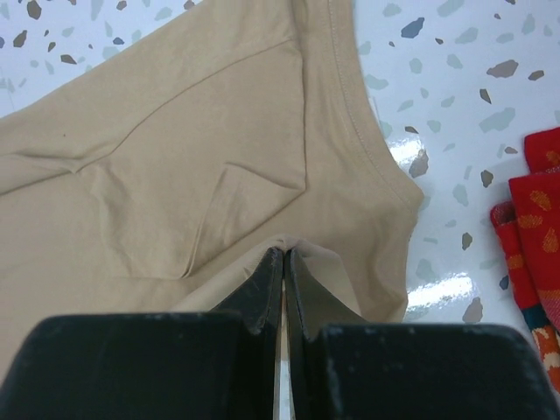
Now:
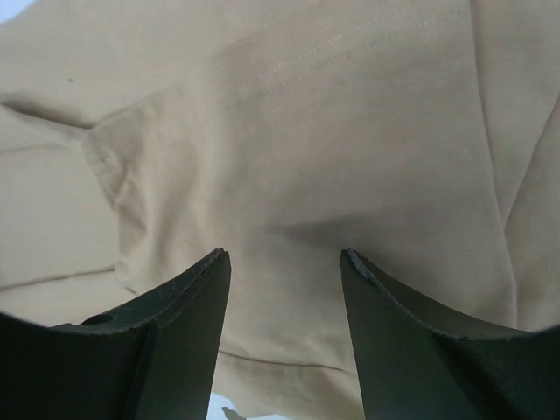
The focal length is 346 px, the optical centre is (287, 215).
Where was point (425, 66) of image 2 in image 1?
[253, 96]
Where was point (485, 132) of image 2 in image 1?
[284, 119]
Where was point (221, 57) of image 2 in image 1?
[156, 109]
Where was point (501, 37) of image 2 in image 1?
[278, 80]
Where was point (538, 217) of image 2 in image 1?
[317, 151]
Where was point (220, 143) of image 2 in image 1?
[157, 153]
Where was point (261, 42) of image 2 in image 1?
[176, 99]
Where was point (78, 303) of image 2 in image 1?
[46, 307]
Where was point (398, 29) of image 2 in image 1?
[238, 83]
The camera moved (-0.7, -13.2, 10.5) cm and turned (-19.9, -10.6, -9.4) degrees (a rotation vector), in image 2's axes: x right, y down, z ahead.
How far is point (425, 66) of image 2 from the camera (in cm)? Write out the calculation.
Same point in image 1: (253, 96)
Lens distortion: small
Without the rotation = (253, 96) rotated by (19.9, 10.6, 9.4) degrees = (353, -64)
Disparity in y = -64 − 66 = -130 px
Pixels from centre = -64 − 215 = -279 px
Depth = (focal length × move down − pixels from centre × move ahead) ÷ disparity = (346 × (-13.2) − (-279) × 10.5) ÷ (-130) = (-4567.2 − (-2929.5)) ÷ (-130) = -1637.7 ÷ (-130) = 12.6 cm
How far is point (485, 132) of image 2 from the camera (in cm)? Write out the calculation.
Same point in image 1: (284, 119)
Lens distortion: small
Without the rotation = (284, 119) rotated by (19.9, 10.6, 9.4) degrees = (385, -28)
Disparity in y = -28 − 132 = -160 px
Pixels from centre = -28 − 215 = -243 px
Depth = (focal length × move down − pixels from centre × move ahead) ÷ disparity = (346 × (-13.2) − (-243) × 10.5) ÷ (-160) = (-4567.2 − (-2551.5)) ÷ (-160) = -2015.7 ÷ (-160) = 12.6 cm
